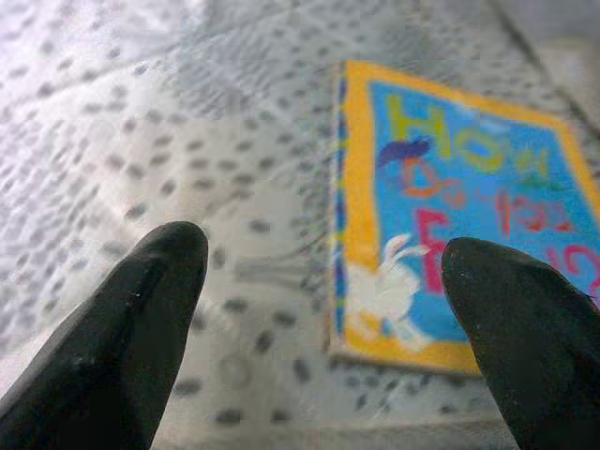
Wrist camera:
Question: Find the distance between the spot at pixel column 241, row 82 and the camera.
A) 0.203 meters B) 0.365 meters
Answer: A)

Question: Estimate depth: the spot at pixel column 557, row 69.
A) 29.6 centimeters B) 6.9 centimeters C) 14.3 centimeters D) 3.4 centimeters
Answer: A)

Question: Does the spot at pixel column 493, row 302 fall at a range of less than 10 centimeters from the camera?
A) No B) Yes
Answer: B)

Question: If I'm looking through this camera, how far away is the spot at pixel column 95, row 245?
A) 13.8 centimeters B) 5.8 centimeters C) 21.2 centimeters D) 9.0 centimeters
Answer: A)

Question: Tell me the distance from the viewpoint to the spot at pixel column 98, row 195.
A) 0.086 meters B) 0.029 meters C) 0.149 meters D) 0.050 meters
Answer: C)

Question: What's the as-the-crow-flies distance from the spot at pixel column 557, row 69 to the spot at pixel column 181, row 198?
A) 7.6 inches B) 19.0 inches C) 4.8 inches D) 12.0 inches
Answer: D)

